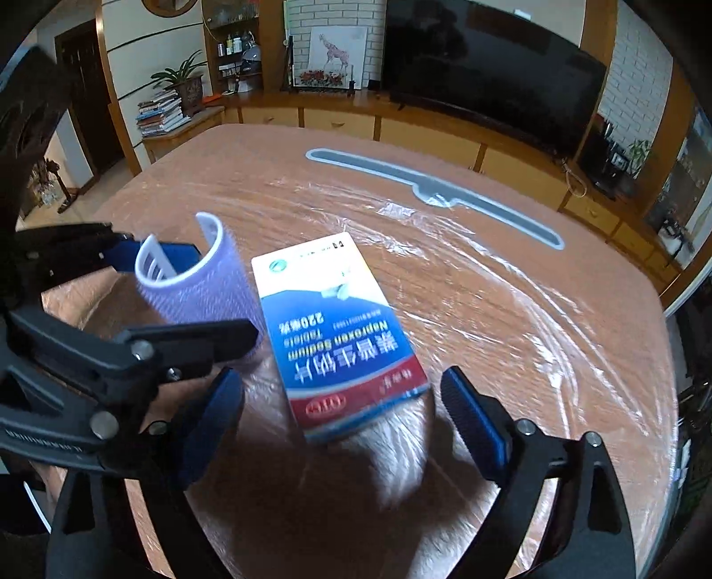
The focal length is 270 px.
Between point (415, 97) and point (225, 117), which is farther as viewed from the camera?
point (225, 117)

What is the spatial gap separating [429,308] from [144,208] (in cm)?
27.8

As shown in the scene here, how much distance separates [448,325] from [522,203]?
0.191 m

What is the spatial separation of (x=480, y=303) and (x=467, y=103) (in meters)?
1.530

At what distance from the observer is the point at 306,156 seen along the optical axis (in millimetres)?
254

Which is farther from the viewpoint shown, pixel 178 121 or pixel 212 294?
pixel 178 121

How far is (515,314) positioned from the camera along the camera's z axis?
0.509ft

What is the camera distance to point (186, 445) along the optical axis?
6.3cm

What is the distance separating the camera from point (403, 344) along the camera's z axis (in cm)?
9.5

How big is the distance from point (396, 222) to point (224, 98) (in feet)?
6.892

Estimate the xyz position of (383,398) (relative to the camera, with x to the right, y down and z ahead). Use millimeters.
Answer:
(13, 32, 84)

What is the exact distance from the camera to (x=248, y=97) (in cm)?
139.4

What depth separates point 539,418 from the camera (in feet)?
0.384

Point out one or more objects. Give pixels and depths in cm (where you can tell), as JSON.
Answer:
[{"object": "box", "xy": [337, 334], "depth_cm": 9.7}, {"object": "tube", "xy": [200, 285], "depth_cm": 8.8}, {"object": "large television", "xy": [489, 75]}]

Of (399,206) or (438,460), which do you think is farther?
(399,206)

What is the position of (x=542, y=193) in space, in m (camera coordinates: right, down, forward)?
(1.100, -0.589, 1.139)

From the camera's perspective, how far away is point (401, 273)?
0.559ft

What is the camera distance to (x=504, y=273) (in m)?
0.174
